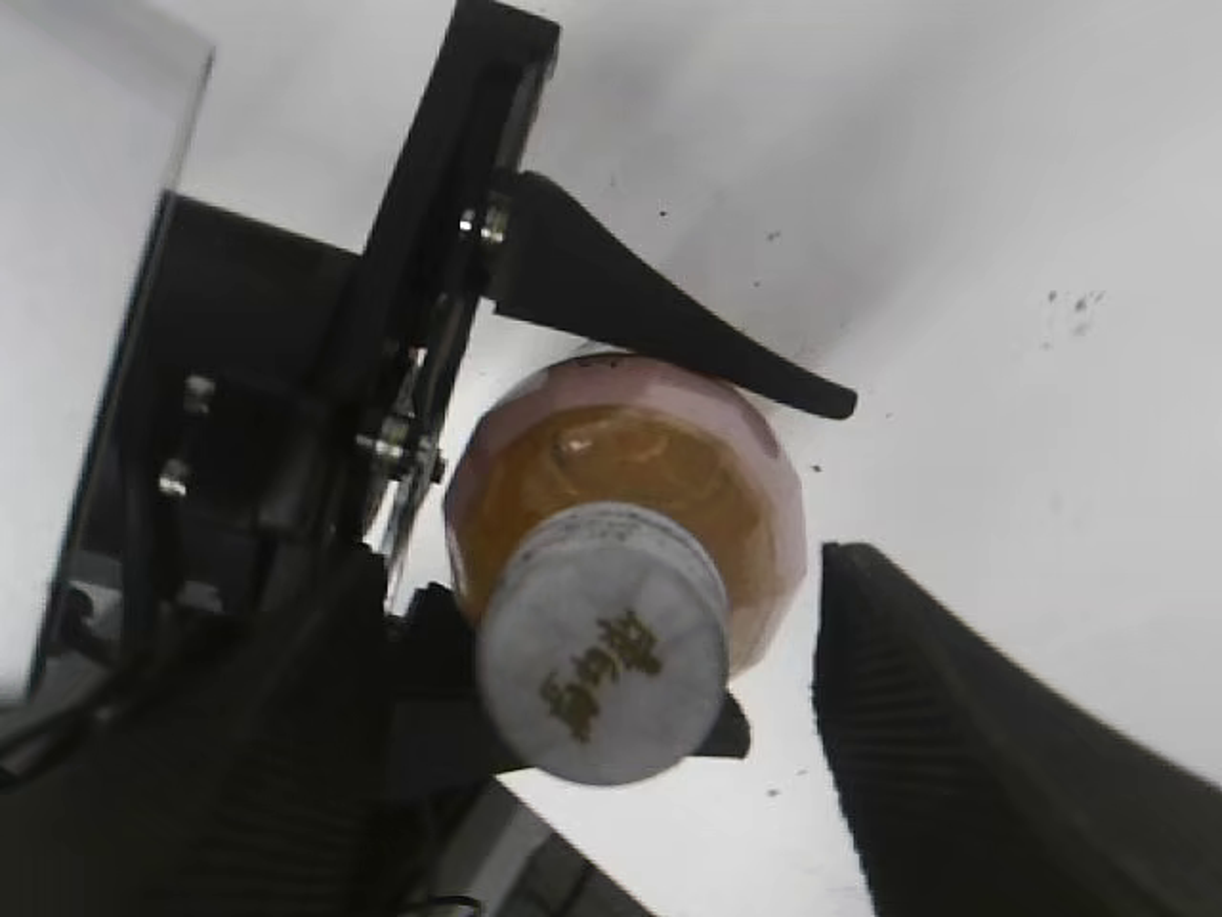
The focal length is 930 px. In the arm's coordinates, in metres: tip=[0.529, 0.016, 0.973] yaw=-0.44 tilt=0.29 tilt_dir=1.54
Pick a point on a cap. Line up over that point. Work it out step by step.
Cap: pixel (600, 667)
Going straight down, the gripper lands at: (606, 618)
Gap right in the image ~ 0.001 m
Gap up in the image ~ 0.002 m
Image right, in the arm's axes = (cos(yaw), sin(yaw)) = (cos(-0.44), sin(-0.44)) = (0.905, -0.426)
Image up, in the arm's axes = (-sin(yaw), cos(yaw)) = (0.426, 0.905)
Move = gap right * image right + gap up * image up = 0.001 * (0.905, -0.426) + 0.002 * (0.426, 0.905) = (0.002, 0.001) m
Goal = tip + move = (0.529, 0.016) + (0.002, 0.001) = (0.531, 0.017) m
Length of the move = sqrt(0.002**2 + 0.001**2) = 0.002 m
Lined up before moving (within 0.02 m)? 0.002 < 0.02, so yes
